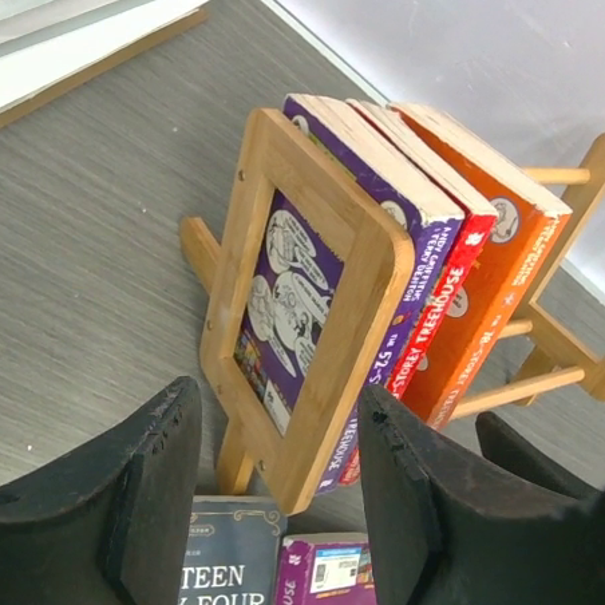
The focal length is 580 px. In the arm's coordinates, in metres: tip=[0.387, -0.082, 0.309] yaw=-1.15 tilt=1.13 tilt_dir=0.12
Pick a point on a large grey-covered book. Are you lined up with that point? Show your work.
Large grey-covered book: pixel (237, 528)
Going straight down, the gripper lands at: (57, 411)
Offset right in the image ≈ 0.115 m
Offset up in the image ≈ -0.080 m
Image right, in the arm's axes = (cos(yaw), sin(yaw)) = (cos(-1.15), sin(-1.15)) = (0.408, -0.913)
Image up, in the arm's axes = (-sin(yaw), cos(yaw)) = (0.913, 0.408)
Move = offset right · image right + offset up · image up = 0.115 · (0.408, -0.913) + (-0.080) · (0.913, 0.408) = (-0.026, -0.138) m
New position = tip + move = (0.387, -0.082) + (-0.026, -0.138) = (0.361, -0.220) m
Distance to move = √((-0.026)² + (-0.138)²) = 0.140 m
Lined up (within 0.02 m)? 0.140 ≥ 0.02, so no
